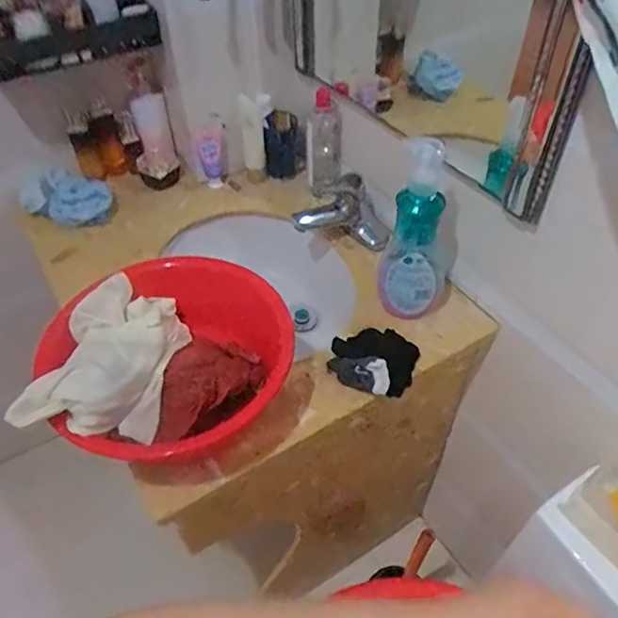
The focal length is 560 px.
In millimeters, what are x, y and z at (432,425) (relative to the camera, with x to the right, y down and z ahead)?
(239, 224, 1080)

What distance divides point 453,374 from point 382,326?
0.180 metres

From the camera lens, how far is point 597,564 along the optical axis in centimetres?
71.8

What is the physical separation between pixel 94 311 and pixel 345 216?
47.8 centimetres

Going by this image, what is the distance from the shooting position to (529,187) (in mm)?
709

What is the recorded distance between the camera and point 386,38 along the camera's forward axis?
139.6 centimetres

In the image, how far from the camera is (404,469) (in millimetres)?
1124

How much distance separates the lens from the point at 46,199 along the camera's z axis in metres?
1.130

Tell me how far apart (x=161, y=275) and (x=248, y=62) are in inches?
19.59

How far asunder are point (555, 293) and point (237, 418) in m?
0.493

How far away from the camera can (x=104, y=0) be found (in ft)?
3.378

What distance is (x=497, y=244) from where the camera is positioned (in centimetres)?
86.8

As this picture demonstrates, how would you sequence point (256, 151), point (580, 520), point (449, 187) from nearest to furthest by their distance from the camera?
point (580, 520), point (449, 187), point (256, 151)

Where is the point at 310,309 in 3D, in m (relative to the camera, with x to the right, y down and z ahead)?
(0.003, 0.001, 1.130)

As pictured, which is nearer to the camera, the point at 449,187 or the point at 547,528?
the point at 547,528

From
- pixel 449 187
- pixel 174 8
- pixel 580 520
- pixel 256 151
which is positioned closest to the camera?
pixel 580 520

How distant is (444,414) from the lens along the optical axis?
1.088 m

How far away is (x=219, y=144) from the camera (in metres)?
1.134

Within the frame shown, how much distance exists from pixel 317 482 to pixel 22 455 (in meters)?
0.488

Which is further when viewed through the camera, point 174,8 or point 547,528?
point 174,8

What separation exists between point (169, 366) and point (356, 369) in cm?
25.5

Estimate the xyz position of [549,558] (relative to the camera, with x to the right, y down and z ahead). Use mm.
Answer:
(318, 329, 739)

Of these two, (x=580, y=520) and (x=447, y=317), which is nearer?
(x=580, y=520)
